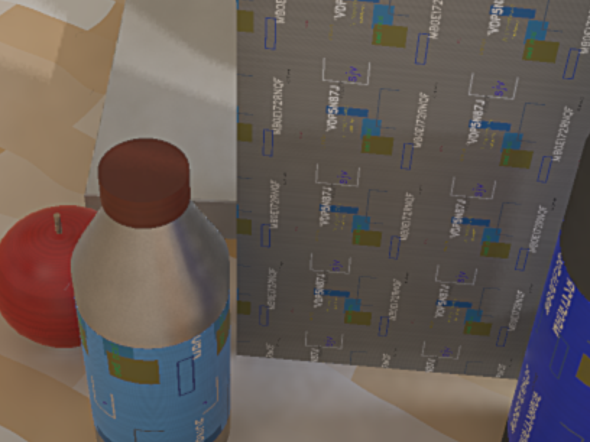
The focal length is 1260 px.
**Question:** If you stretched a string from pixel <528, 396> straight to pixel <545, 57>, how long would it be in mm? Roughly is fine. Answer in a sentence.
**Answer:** Between pixel <528, 396> and pixel <545, 57>, the distance is 126 mm.

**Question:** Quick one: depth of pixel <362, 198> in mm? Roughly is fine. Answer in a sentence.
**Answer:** From the lens, pixel <362, 198> is about 478 mm away.

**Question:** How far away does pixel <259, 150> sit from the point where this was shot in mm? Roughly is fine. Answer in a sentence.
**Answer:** In this image, the depth of pixel <259, 150> is roughly 464 mm.

